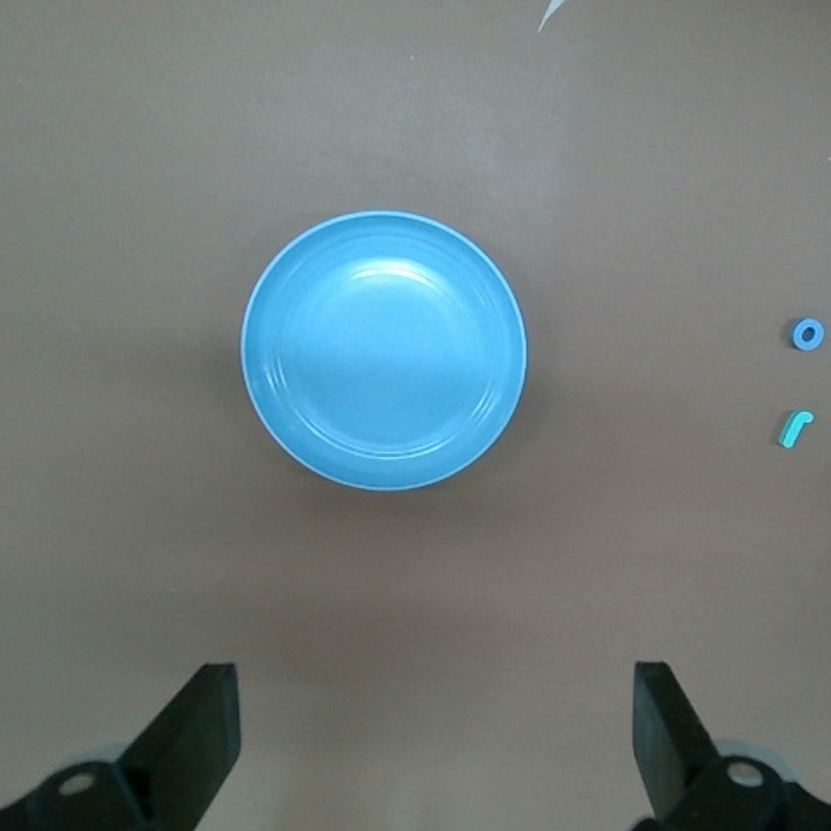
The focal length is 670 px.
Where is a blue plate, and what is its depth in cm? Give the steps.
Pixel: (383, 347)
Opposite edges: (243, 350), (525, 350)
Apparent span = 525 − 243 = 282 px
Real span ≈ 19.6 cm
Depth = focal length × real span / apparent span = 670 × 19.6 / 282 = 46.6 cm
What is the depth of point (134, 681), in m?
0.537
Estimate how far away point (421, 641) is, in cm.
55.6
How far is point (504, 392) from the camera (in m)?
0.489
